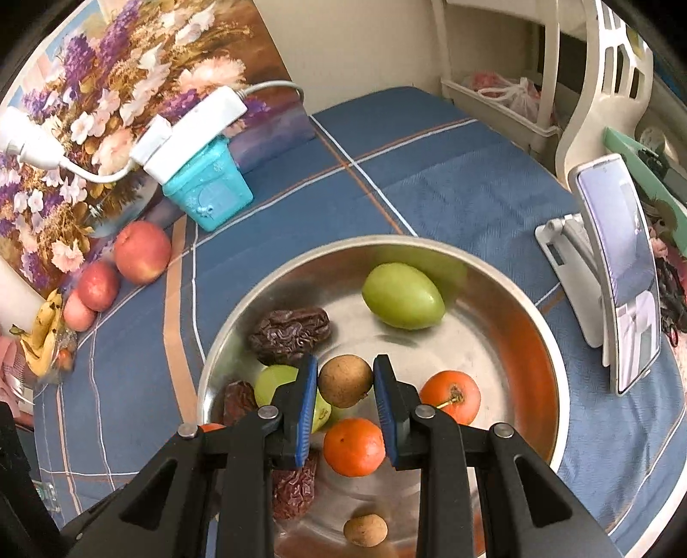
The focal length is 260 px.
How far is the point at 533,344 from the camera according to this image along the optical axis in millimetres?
122

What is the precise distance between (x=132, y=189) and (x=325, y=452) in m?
0.372

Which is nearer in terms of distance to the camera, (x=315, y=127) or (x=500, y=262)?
(x=500, y=262)

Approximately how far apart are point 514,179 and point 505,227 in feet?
0.226

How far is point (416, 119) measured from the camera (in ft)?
0.900

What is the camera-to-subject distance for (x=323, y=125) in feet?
1.023

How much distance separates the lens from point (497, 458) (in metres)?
0.054

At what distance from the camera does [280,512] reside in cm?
11.3

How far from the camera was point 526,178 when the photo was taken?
197 millimetres

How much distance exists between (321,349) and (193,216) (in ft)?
0.655

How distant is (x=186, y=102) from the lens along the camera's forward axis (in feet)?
0.666

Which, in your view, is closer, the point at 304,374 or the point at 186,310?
the point at 304,374

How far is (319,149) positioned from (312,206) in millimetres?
102

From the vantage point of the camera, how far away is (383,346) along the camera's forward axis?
0.172 m

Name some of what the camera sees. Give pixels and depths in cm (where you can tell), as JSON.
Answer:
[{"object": "steel bowl", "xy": [515, 292], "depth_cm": 13.0}, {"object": "stand", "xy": [570, 280]}, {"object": "teal house-shaped box", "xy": [211, 189], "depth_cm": 22.9}, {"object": "brown longan", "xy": [345, 381], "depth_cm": 11.0}]

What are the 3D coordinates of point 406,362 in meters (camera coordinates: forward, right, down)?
(0.163, 0.041, 0.044)

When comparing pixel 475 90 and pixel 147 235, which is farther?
pixel 475 90

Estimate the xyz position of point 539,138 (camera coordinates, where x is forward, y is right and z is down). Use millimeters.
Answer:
(225, 257, -204)
